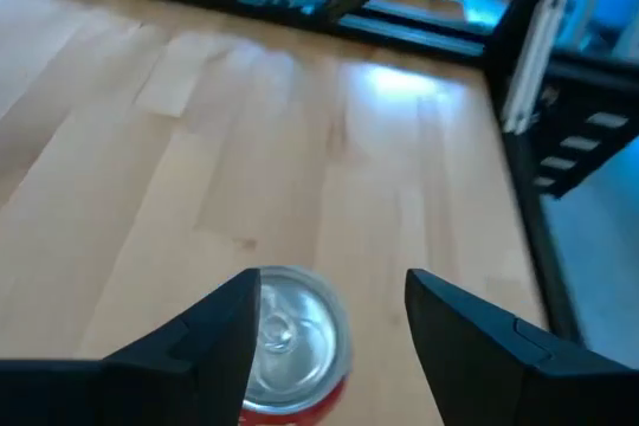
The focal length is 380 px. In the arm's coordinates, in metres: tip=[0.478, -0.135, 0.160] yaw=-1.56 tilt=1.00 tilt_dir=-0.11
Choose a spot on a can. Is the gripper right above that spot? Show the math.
Can: at (302, 355)
Where the gripper would land: (305, 332)
Gap right in the image ~ 0.000 m
Gap up in the image ~ -0.008 m
Image right, in the arm's axes = (cos(yaw), sin(yaw)) = (cos(-1.56), sin(-1.56)) = (0.011, -1.000)
Image up, in the arm's axes = (-sin(yaw), cos(yaw)) = (1.000, 0.011)
Move = gap right * image right + gap up * image up = 0.000 * (0.011, -1.000) + (-0.008) * (1.000, 0.011) = (-0.008, 0.000) m
New position = tip + move = (0.478, -0.135) + (-0.008, 0.000) = (0.470, -0.135) m
Distance to move = sqrt((-0.008)**2 + 0.000**2) = 0.008 m
Lined up (within 0.02 m)? 0.008 < 0.02, so yes
